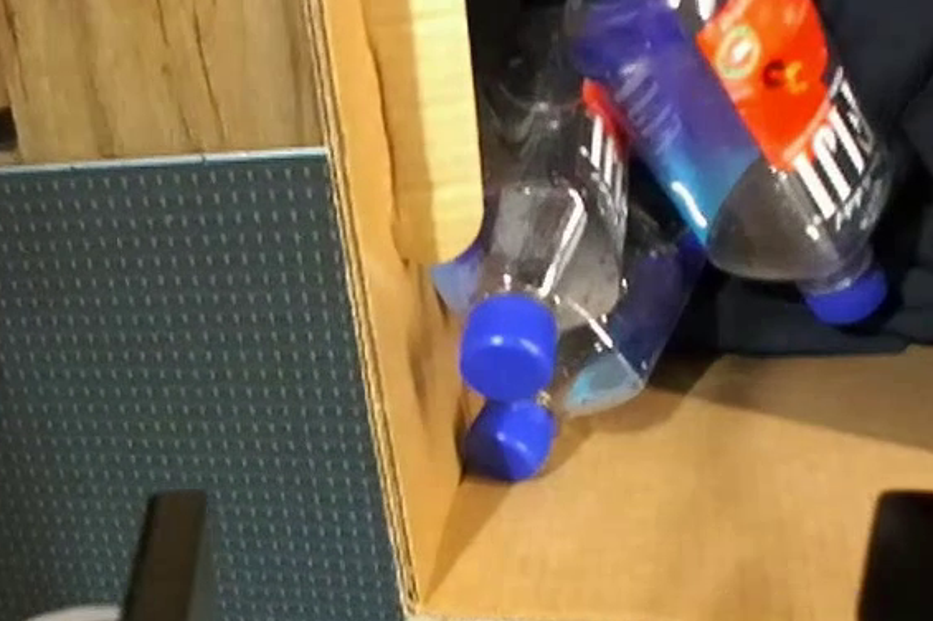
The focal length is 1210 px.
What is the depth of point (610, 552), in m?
0.404
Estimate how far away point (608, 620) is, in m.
0.369
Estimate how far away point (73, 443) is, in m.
1.775
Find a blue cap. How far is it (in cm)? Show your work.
Position in the image: (506, 342)
Edge pixels: (500, 401), (514, 294)
Apparent size = √((514 − 500)² + (401 − 294)²) = 108 px
True size ≈ 3.4 cm
Depth = focal length × true size ÷ apparent size = 1210 × 3.4 ÷ 108 = 38.1 cm
